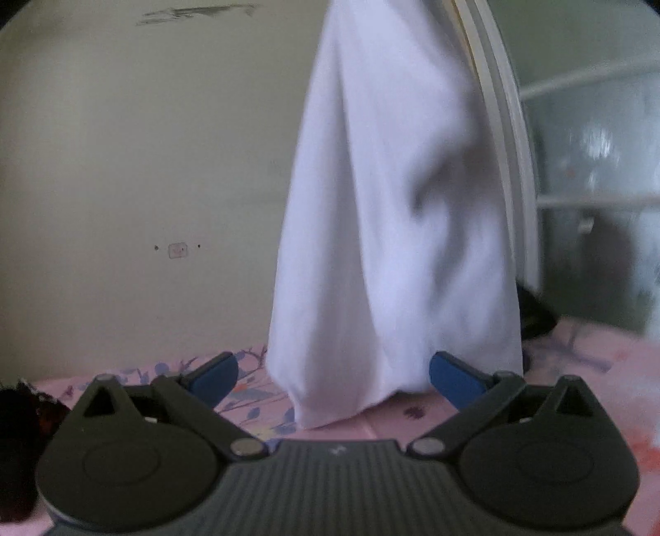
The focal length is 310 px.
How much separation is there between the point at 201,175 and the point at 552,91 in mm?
780

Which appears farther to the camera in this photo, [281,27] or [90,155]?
[281,27]

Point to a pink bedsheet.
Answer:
[577, 371]

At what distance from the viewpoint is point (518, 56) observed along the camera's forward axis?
516 mm

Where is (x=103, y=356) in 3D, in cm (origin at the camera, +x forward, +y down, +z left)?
(40.9, 12.9, 40.3)

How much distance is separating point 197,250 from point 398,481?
476mm

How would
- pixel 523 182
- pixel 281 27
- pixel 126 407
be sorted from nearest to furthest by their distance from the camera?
pixel 126 407, pixel 281 27, pixel 523 182

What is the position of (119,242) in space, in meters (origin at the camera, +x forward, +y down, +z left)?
(0.399, -0.063, 0.347)

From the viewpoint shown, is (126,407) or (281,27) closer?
(126,407)

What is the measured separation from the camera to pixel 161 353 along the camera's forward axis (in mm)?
453

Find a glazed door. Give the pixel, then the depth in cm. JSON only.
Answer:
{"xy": [589, 197], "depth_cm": 48.6}

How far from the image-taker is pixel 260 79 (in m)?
0.440

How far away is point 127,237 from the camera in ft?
1.328

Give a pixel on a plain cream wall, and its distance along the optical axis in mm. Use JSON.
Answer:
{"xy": [144, 165], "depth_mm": 397}

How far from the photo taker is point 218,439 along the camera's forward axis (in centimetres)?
6.0

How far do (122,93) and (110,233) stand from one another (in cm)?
24.5

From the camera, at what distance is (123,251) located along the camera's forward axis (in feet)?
1.329

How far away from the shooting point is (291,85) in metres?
0.462

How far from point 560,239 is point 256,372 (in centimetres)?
73.0

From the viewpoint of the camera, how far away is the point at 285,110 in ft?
1.535
